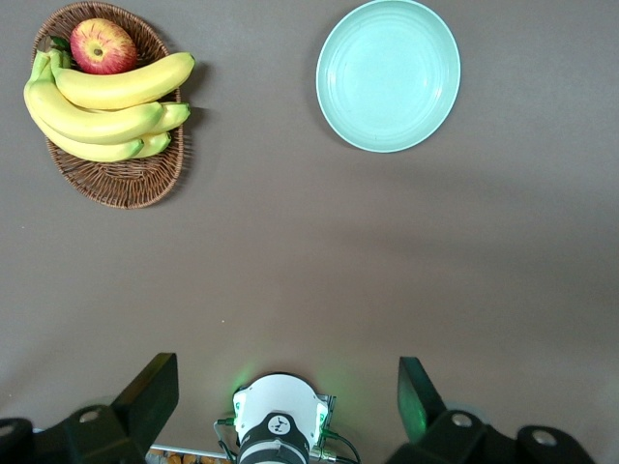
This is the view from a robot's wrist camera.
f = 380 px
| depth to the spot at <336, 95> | 53.8 cm. |
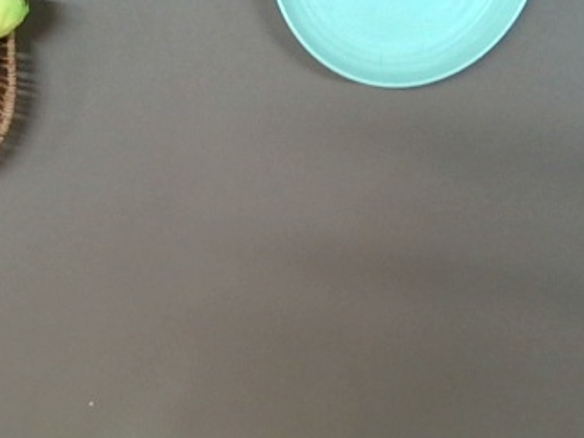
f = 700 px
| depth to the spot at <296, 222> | 61.5 cm. |
